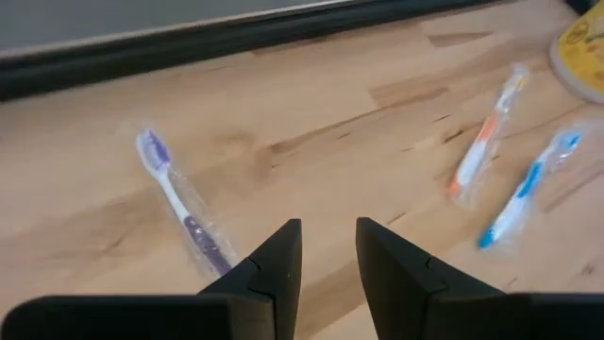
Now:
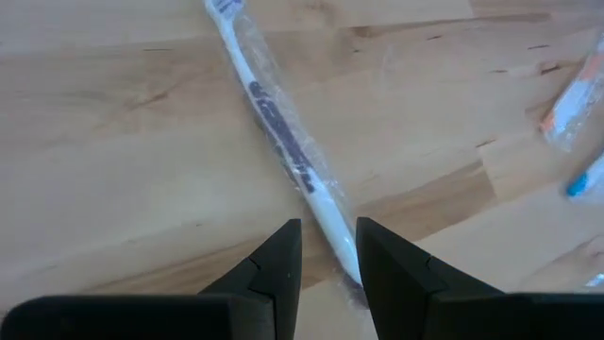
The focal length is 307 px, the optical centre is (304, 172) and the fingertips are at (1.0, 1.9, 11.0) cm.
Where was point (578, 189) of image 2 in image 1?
[488, 241]
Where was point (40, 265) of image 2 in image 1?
out of view
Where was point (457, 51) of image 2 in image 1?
[365, 142]
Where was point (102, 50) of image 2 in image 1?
[71, 215]
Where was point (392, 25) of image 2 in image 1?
[302, 135]
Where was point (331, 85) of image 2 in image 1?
[255, 199]
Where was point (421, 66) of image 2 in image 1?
[333, 164]
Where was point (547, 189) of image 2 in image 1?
[462, 245]
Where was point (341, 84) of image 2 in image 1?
[261, 198]
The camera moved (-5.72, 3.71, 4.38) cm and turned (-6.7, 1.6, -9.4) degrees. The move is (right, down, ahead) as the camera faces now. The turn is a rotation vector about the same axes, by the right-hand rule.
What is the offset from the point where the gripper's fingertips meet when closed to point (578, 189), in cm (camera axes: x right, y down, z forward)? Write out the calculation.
Match in image 1: (488, 241)
Lens distortion: small
With the camera's turn undone = (488, 241) rotated by (6.7, -1.6, 9.4) degrees = (462, 231)
Disparity in x = 462 - 578 = -116 px
Pixels from centre = 462 - 304 = 158 px
Depth = (focal length · move right - pixels from centre · move ahead) / disparity = (307 · (-5.72) - 158 · 4.38) / (-116) = (-1756.04 - 692.04) / (-116) = -2448.08 / (-116) = 21.1 cm
Right of the camera ≈ 19.2 cm
Down from the camera ≈ 1.2 cm
Offset = (right, down, depth) - fingertips = (19.2, 1.2, 21.1) - (1.0, 1.9, 11.0) = (18.2, -0.7, 10.1) cm
Would closing now pinch that exact spot? no
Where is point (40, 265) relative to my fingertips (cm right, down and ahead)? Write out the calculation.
Match in image 1: out of view, so can't triangulate
Estimated depth ≈ 11.0 cm
Right of the camera ≈ -9.6 cm
Down from the camera ≈ 3.4 cm
Offset = (right, down, depth) - fingertips = (-9.6, 3.4, 11.0) - (1.0, 1.9, 11.0) = (-10.6, 1.5, 0.0) cm
Would closing now pinch that exact spot? no
